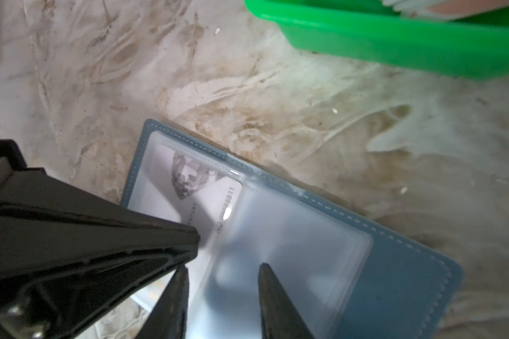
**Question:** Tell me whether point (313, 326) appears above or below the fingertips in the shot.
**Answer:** In the shot, point (313, 326) is below the fingertips.

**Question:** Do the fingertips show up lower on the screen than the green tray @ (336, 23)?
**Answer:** Yes.

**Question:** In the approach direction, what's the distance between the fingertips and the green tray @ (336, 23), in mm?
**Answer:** I'd say 9 mm.

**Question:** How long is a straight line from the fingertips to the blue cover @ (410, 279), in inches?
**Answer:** Around 2.9 in to the blue cover @ (410, 279).

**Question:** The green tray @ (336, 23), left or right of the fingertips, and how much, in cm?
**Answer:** 3.2 cm to the right, more or less.

